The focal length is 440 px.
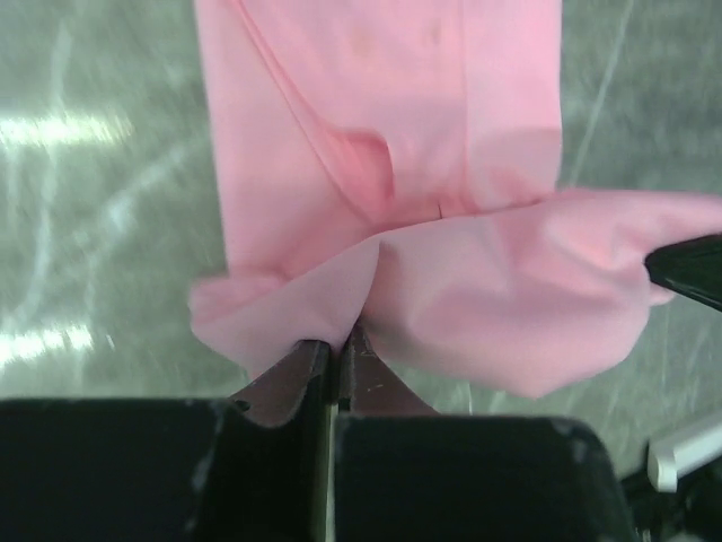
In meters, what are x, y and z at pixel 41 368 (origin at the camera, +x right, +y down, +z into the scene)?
(-0.141, 0.042, 0.194)

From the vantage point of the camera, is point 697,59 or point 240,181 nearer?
point 240,181

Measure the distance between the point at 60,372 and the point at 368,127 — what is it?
18.5cm

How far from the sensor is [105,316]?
0.656 feet

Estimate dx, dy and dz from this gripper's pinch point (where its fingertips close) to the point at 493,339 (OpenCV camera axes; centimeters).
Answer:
(5.3, 0.6, 0.7)

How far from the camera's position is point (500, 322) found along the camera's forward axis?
0.523 ft

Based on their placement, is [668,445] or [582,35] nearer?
[582,35]

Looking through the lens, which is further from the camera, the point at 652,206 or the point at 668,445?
the point at 668,445

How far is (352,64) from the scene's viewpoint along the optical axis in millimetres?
219

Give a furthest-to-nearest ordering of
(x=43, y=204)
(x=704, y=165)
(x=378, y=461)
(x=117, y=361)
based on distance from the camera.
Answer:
(x=704, y=165), (x=117, y=361), (x=43, y=204), (x=378, y=461)

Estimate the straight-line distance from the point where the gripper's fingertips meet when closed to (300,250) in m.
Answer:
0.082

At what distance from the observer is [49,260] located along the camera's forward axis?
18.7cm

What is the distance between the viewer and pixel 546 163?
267mm

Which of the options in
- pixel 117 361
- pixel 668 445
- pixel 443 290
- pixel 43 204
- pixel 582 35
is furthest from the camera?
pixel 668 445

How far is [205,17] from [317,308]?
5.77 inches

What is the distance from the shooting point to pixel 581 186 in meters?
0.303

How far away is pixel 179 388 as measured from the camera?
0.220 m

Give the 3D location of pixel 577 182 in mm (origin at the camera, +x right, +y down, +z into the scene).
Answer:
(149, -63, 300)

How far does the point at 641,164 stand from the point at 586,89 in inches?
3.12

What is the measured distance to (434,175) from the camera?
24.2 cm

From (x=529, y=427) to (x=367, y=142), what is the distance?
0.210 metres

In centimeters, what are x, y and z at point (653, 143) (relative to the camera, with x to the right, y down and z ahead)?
(21.8, -9.6, 32.4)

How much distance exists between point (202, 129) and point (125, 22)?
0.050m

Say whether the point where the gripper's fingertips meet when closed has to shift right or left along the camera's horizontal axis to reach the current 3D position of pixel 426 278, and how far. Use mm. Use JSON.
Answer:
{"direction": "right", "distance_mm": 30}

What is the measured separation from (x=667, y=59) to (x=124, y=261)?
377 millimetres

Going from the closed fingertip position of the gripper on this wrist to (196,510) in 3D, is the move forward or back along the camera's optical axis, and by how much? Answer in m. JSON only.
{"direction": "back", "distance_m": 0.117}

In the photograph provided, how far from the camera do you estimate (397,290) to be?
0.496 feet
